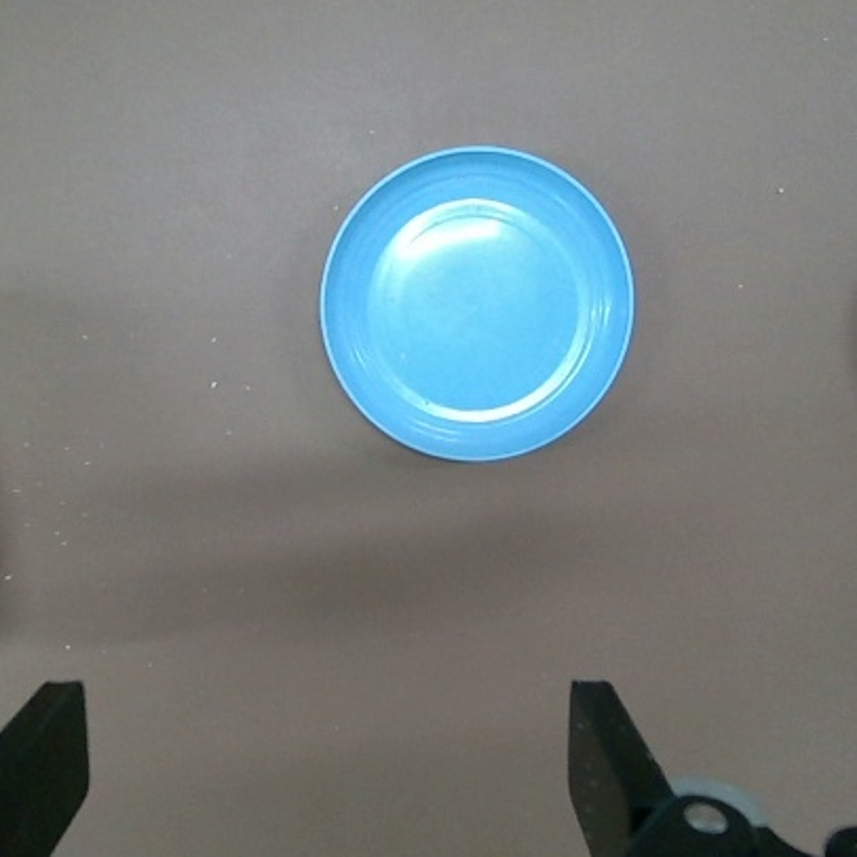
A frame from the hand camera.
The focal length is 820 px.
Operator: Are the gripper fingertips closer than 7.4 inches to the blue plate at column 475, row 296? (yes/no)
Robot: No
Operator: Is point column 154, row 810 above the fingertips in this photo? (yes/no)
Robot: No
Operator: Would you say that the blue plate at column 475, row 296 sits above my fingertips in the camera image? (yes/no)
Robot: Yes
